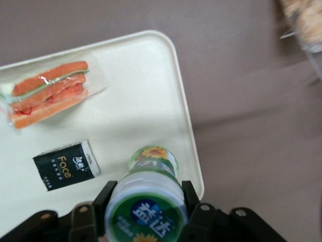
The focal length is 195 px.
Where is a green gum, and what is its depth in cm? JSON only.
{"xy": [146, 199], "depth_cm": 11.4}
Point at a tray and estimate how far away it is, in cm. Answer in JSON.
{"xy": [143, 98], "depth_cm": 28.0}
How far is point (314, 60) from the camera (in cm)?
27.3
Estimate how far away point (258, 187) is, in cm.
31.2
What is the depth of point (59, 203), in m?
0.309
